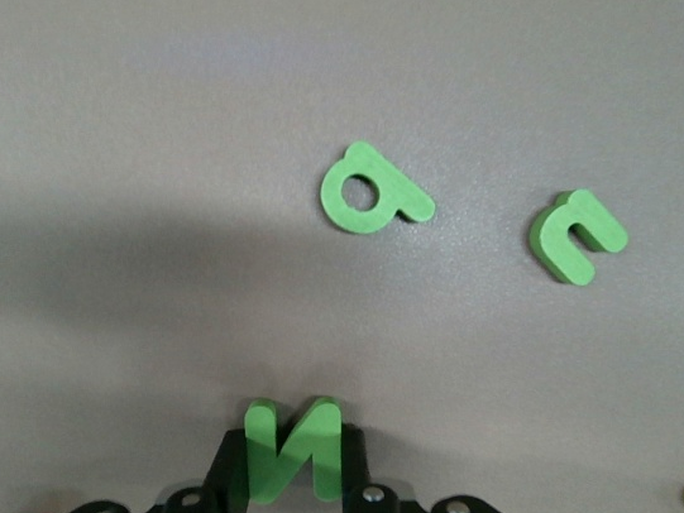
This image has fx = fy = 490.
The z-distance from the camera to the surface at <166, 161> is 5.8 inches.
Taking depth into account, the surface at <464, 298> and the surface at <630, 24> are 4.0 inches apart.
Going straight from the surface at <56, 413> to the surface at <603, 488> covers 7.1 inches.
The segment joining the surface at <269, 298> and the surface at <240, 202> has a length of 1.2 inches.
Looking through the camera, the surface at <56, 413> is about 5.8 inches away.
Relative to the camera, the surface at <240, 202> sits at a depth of 5.9 inches.
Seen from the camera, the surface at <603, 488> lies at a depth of 6.4 inches.
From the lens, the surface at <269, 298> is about 6.0 inches away.
